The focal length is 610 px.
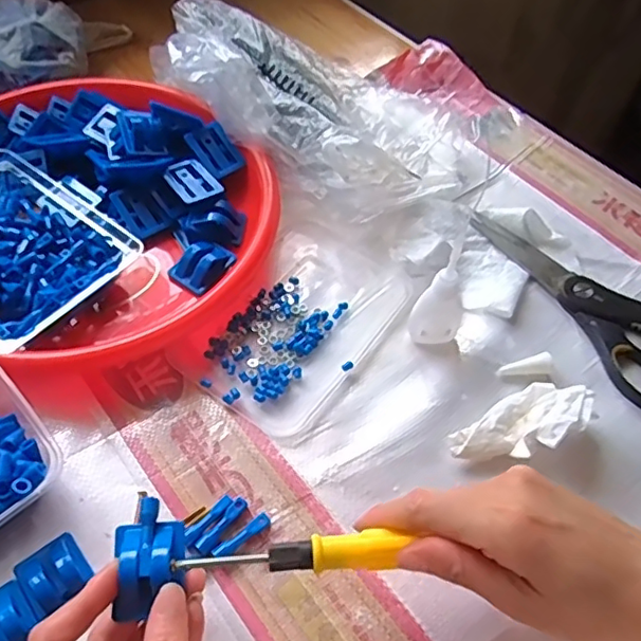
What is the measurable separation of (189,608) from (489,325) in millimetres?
281

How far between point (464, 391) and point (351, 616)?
6.37 inches

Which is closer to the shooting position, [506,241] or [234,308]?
[234,308]

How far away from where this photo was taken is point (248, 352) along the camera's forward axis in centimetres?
41.9

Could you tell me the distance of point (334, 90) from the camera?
0.525 meters

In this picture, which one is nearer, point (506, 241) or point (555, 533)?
point (555, 533)

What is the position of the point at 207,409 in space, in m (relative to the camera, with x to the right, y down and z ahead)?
(-0.075, 0.059, 0.397)

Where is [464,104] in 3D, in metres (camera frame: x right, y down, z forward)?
(0.143, -0.216, 0.616)

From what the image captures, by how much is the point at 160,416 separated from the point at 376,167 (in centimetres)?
24.9

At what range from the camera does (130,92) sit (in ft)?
1.793

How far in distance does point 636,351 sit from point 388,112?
0.272m

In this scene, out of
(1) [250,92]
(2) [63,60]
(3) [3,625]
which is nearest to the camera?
(3) [3,625]

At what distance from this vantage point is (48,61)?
1.845ft

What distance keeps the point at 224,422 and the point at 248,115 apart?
0.794ft

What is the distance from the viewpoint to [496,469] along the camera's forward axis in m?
0.383

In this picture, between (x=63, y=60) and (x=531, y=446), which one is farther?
(x=63, y=60)

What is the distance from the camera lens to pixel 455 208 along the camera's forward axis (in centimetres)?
51.6

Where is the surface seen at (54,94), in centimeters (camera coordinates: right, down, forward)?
(-23.7, -20.1, 53.3)

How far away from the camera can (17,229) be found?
0.444 meters

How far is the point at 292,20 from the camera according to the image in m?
0.721

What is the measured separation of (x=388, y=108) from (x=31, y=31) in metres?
0.344

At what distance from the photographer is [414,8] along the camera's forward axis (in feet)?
3.833

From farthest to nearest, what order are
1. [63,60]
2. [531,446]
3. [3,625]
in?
1. [63,60]
2. [531,446]
3. [3,625]
